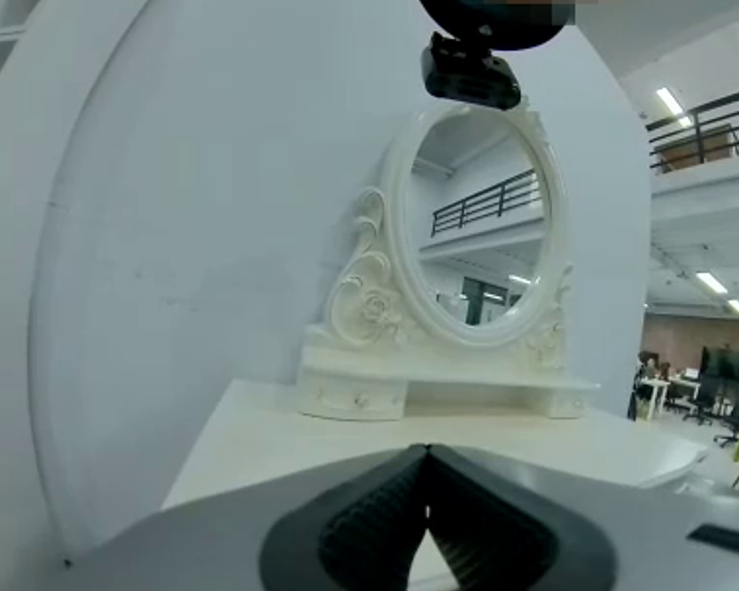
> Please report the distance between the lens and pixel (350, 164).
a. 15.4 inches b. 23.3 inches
b
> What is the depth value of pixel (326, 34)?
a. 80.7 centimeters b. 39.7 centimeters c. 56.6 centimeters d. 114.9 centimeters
c
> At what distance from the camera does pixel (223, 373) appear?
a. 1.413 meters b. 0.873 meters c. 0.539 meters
c
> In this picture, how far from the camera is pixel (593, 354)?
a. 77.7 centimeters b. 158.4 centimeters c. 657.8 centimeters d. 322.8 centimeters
a
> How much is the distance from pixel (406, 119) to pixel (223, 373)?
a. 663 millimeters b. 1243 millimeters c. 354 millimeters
a
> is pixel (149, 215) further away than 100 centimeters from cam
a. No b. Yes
a
